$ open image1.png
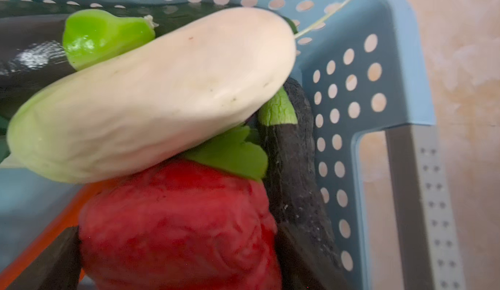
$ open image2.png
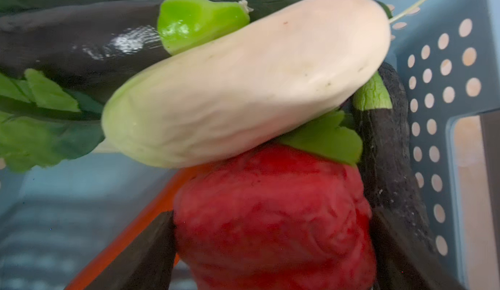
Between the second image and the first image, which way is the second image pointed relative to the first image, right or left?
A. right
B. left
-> B
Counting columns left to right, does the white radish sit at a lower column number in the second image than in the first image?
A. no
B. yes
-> A
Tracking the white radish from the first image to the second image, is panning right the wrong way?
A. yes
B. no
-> B
